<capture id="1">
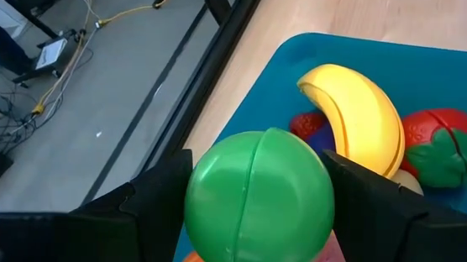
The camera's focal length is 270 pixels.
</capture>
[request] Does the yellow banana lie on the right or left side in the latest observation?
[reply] right
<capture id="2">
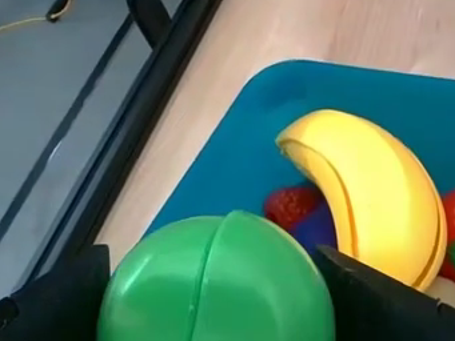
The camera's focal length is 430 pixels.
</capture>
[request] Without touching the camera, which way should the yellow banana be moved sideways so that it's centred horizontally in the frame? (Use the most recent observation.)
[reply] left
